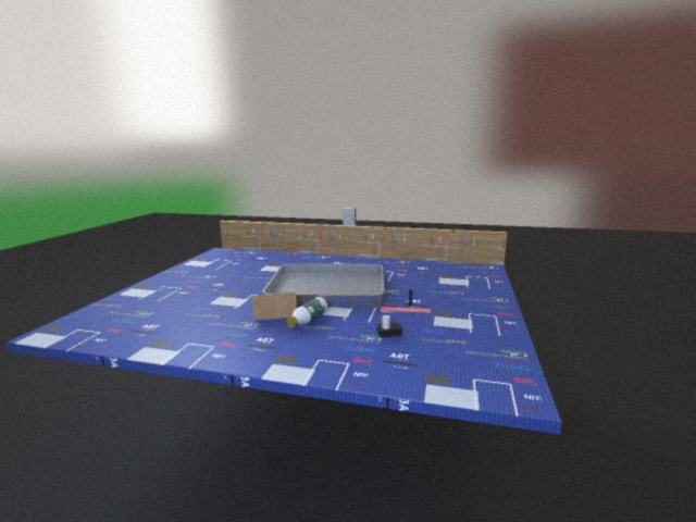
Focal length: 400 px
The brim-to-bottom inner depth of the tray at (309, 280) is 36 mm.
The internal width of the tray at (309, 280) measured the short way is 321 mm.
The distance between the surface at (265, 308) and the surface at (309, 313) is 140 mm.
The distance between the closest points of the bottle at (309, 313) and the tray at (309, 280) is 33 mm.
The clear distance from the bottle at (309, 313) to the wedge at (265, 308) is 21 mm.
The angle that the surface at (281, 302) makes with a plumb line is 0°.
